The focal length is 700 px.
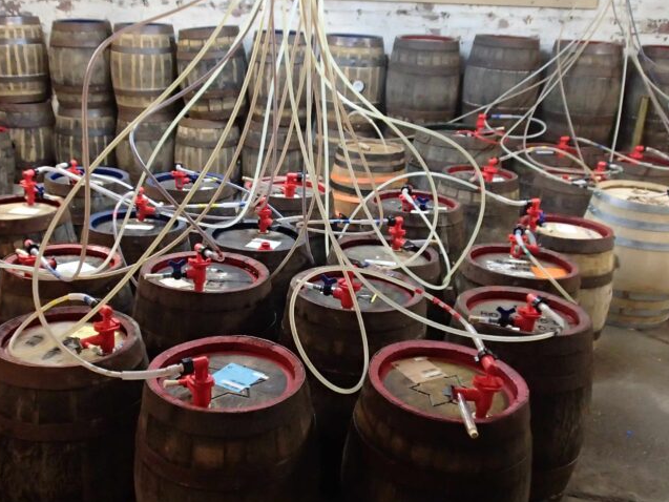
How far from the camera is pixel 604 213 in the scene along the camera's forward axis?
12.3ft

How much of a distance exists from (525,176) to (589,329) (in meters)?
2.40

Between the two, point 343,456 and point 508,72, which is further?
point 508,72

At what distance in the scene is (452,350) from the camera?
2045 mm

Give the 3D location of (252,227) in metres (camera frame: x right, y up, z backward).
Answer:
(-0.35, 0.10, -3.01)

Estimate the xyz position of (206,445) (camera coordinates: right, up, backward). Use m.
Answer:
(-0.31, -0.46, -1.66)

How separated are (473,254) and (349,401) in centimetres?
96

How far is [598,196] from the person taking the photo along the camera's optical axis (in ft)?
12.6

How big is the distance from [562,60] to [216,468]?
418cm

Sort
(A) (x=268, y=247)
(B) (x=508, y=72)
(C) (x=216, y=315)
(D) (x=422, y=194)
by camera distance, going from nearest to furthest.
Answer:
1. (C) (x=216, y=315)
2. (A) (x=268, y=247)
3. (D) (x=422, y=194)
4. (B) (x=508, y=72)

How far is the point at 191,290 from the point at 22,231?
1.09 metres

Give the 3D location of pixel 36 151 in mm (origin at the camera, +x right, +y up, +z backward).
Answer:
(-2426, 807, -5576)

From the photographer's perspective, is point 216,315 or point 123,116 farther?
point 123,116

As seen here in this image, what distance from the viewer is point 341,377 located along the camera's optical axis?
2.17m

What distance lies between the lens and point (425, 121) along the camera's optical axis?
16.7 feet

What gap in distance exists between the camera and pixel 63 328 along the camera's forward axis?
2.07 meters

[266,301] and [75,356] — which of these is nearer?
[75,356]

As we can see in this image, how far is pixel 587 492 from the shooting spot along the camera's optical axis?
8.58ft

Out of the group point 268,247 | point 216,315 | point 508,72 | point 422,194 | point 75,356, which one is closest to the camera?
point 75,356

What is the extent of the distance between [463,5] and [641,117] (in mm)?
1585

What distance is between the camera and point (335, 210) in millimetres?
3584

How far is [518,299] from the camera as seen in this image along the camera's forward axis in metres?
2.49

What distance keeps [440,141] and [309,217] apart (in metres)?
2.11
